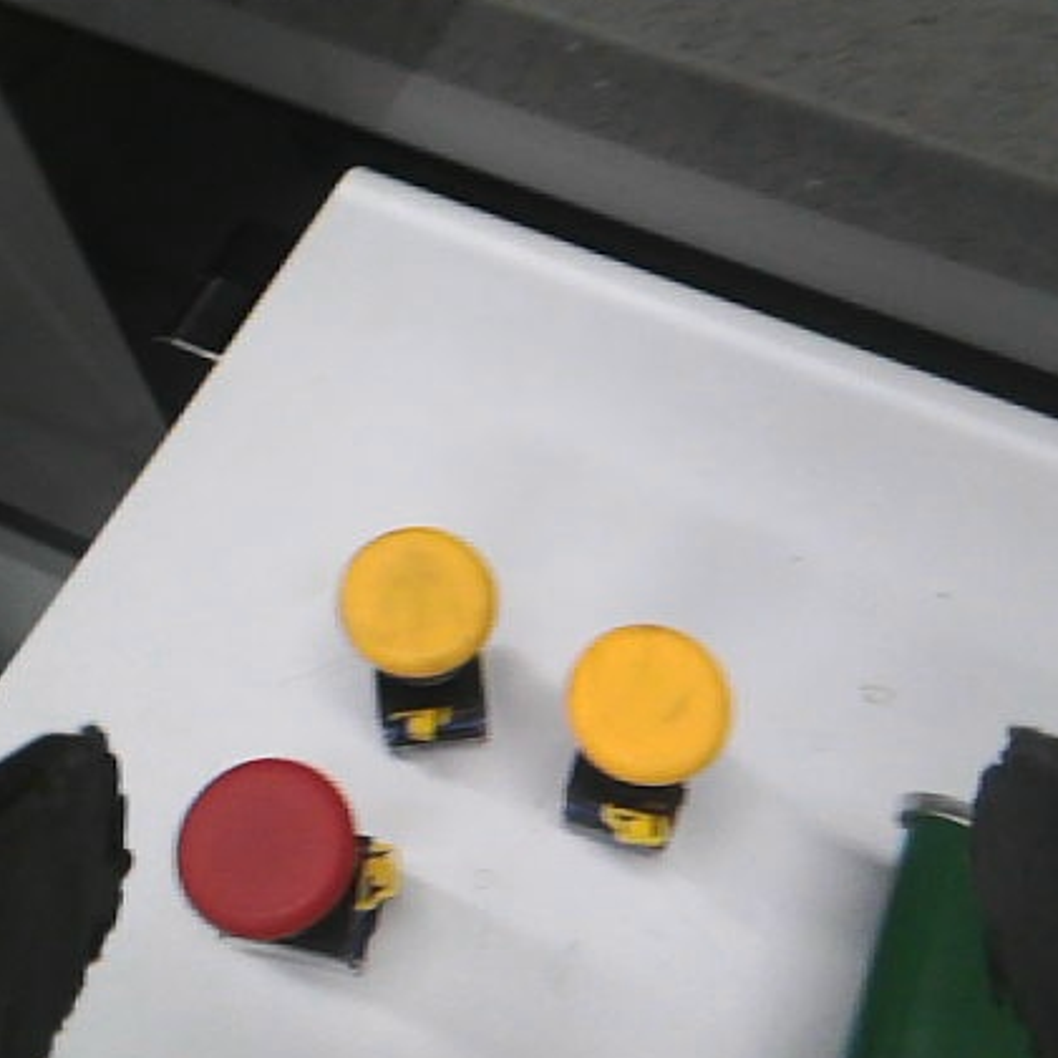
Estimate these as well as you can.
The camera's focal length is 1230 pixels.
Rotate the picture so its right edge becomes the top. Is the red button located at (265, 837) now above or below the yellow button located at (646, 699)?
below

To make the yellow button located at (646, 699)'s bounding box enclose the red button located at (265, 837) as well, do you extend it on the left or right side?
left

